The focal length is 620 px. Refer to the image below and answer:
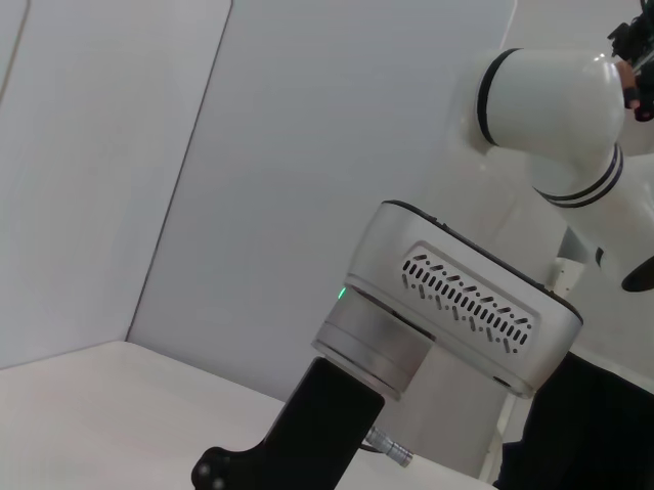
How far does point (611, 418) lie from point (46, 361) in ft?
3.211

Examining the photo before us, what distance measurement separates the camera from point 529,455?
1247 mm

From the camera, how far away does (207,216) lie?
977 mm

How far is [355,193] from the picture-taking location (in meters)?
0.950

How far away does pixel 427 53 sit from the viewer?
0.944 meters

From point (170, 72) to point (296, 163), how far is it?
0.226m

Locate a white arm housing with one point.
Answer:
[461, 306]

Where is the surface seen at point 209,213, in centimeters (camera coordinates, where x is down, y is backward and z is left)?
(-5.0, -97.7, 18.5)

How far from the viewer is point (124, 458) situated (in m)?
0.593

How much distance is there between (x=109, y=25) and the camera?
27.49 inches

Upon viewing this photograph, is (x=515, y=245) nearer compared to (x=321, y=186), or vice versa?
(x=321, y=186)

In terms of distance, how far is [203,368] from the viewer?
0.964 metres

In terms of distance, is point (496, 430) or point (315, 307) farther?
point (496, 430)

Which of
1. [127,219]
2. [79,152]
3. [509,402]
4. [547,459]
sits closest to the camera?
[79,152]

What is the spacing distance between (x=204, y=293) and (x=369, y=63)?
0.435 meters

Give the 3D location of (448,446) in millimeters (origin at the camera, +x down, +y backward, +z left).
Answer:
(636, -1977, -383)

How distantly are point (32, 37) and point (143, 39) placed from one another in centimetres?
19.9

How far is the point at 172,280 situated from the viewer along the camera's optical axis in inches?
38.54
